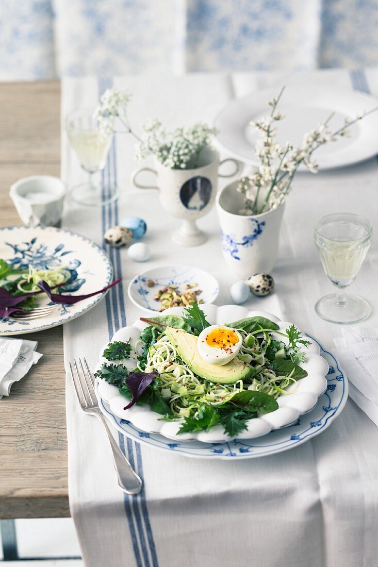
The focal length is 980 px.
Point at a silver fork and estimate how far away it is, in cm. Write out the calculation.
Position in the image: (93, 408)
Edge pixels: (74, 361), (135, 493)
Size in the image = sqrt((135 - 74)^2 + (493 - 361)^2) = 145 px
True size ≈ 15.8 cm
Depth = focal length * true size / size in the image = 980 * 15.8 / 145 = 106.8 cm
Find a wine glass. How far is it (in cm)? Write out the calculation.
Position in the image: (343, 265)
Edge pixels: (343, 213), (343, 322)
Size in the image = 322 - 213 = 109 px
True size ≈ 13.6 cm
Depth = focal length * true size / size in the image = 980 * 13.6 / 109 = 122.3 cm
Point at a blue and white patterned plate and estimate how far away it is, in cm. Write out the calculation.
Position in the image: (259, 443)
Edge pixels: (118, 430), (343, 407)
Size in the image = sqrt((343 - 118)^2 + (430 - 407)^2) = 226 px
True size ≈ 22.9 cm
Depth = focal length * true size / size in the image = 980 * 22.9 / 226 = 99.3 cm
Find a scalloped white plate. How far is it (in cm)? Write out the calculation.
Position in the image: (216, 432)
Edge pixels: (97, 389), (326, 381)
Size in the image = sqrt((326 - 97)^2 + (389 - 381)^2) = 229 px
True size ≈ 23.4 cm
Depth = focal length * true size / size in the image = 980 * 23.4 / 229 = 100.1 cm
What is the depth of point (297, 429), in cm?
99.8
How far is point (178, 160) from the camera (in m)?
1.311
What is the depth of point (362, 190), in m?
1.456
